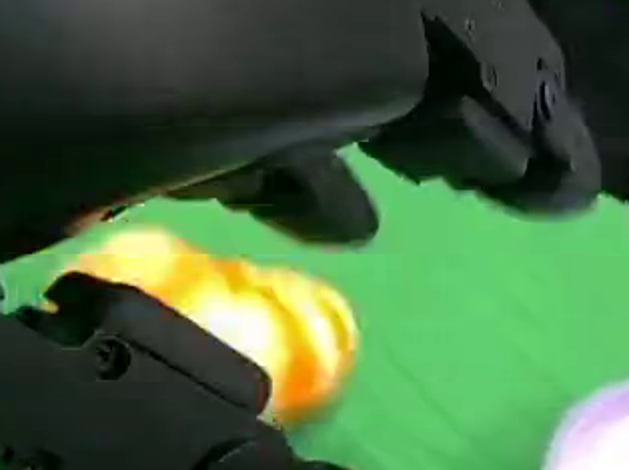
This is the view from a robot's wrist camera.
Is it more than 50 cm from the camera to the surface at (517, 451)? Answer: No.
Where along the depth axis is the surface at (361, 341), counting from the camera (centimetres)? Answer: 34.6
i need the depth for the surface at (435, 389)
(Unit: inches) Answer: 13.0
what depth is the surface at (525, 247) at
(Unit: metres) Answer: 0.457
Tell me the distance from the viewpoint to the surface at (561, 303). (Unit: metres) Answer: 0.416
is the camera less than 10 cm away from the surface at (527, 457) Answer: No.
